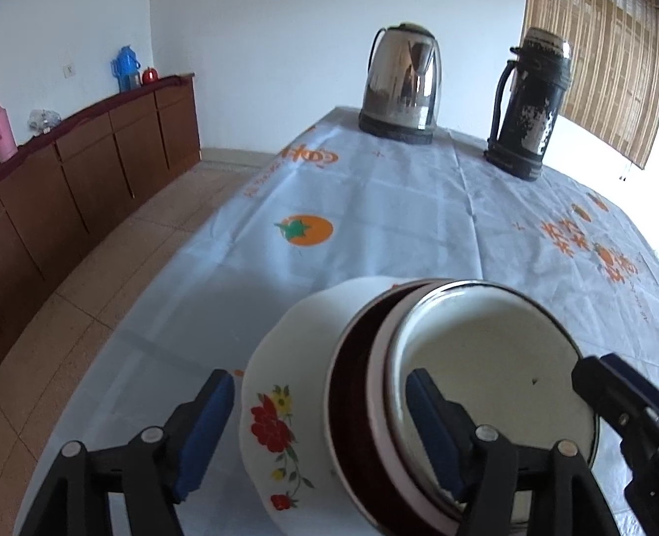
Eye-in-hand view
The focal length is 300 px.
> Pixel (488, 450) — depth?
[A] 1 cm [B] 4 cm [C] 6 cm [D] 2 cm
C
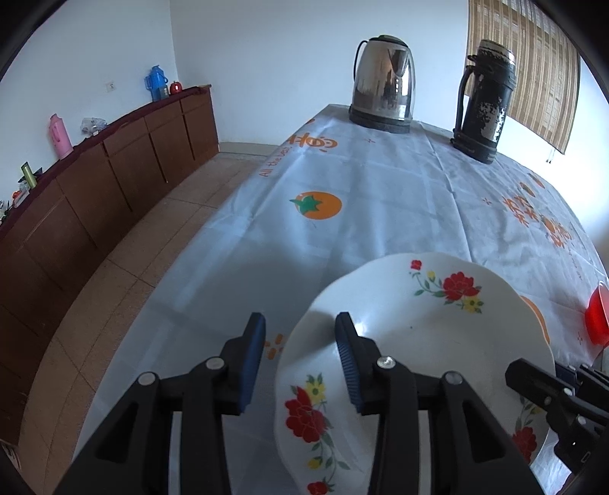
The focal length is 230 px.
> Pixel (280, 285) — depth?
[A] 19 cm [B] 5 cm [C] 12 cm [D] 8 cm
A
